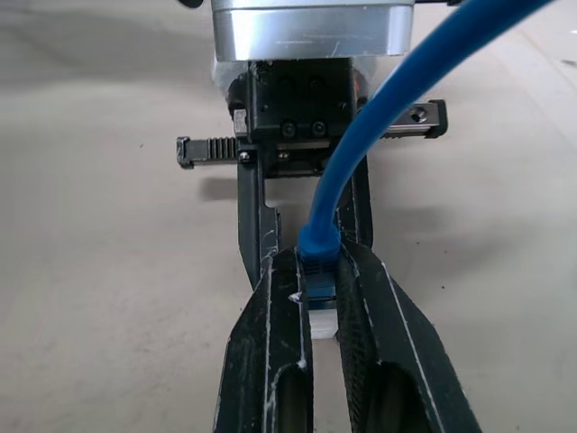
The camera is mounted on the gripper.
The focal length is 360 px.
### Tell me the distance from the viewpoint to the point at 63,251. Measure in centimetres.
about 14.0 centimetres

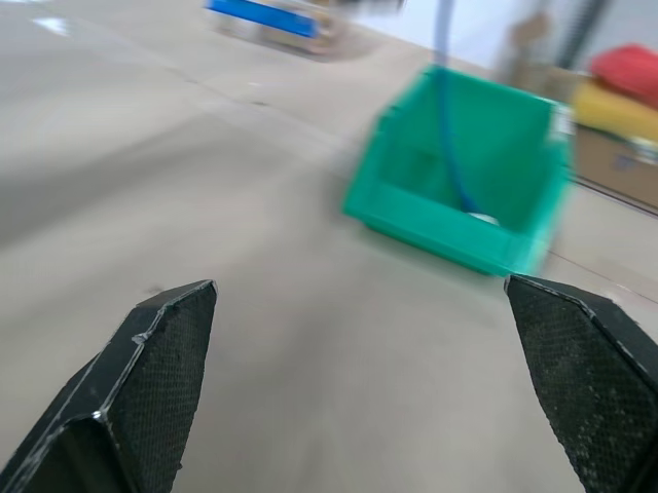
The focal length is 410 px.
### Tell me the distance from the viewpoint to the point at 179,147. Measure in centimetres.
about 32.8 centimetres

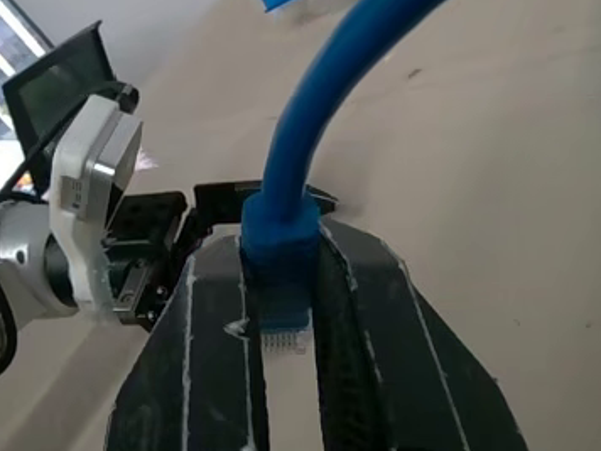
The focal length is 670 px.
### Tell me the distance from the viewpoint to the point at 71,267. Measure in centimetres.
about 28.8 centimetres

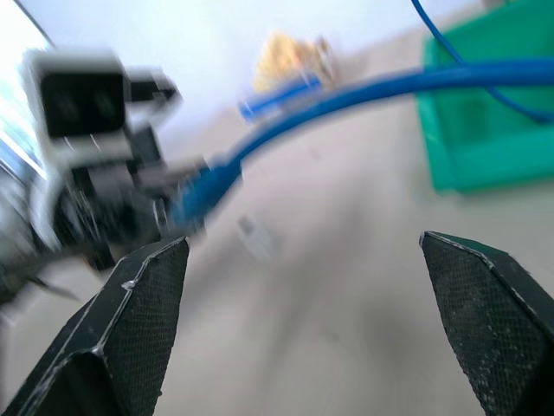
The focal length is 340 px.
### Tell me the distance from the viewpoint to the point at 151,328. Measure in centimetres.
about 7.3 centimetres

